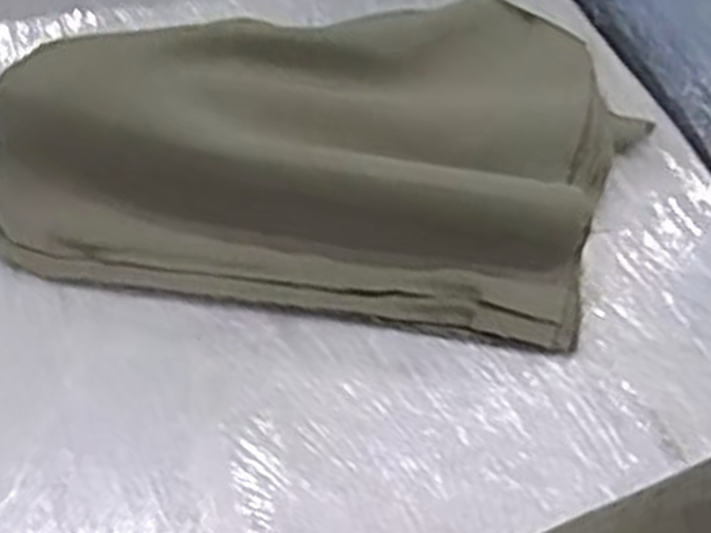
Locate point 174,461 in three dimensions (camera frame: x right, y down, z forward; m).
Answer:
(-0.121, 0.130, 0.694)

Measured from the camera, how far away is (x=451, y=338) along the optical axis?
77.4 cm

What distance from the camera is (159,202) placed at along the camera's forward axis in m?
0.816

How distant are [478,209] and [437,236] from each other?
0.038 m

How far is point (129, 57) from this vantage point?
842 millimetres

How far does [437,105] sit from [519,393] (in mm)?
282

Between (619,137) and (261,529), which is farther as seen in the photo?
(619,137)

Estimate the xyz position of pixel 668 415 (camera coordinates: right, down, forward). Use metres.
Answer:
(0.219, 0.105, 0.735)

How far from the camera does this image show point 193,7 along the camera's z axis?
1.058 meters

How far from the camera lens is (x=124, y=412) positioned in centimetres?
71.7

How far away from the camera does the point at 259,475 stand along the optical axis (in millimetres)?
689

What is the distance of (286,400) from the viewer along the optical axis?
28.71 inches

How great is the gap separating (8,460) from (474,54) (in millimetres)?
516

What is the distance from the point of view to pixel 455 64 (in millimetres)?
911

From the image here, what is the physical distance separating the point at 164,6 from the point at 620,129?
0.470 m

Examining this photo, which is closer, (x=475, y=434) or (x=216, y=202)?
(x=475, y=434)

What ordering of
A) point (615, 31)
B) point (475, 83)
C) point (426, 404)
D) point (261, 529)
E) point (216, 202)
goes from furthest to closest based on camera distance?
point (615, 31) > point (475, 83) > point (216, 202) > point (426, 404) > point (261, 529)

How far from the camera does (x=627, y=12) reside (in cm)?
108.4

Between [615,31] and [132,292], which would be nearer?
[132,292]

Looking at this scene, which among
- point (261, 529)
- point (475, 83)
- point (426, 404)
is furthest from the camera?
point (475, 83)

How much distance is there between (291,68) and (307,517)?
0.378m

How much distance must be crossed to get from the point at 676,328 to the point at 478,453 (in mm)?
194

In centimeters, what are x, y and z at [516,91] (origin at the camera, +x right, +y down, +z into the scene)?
(14.1, -15.4, 91.8)
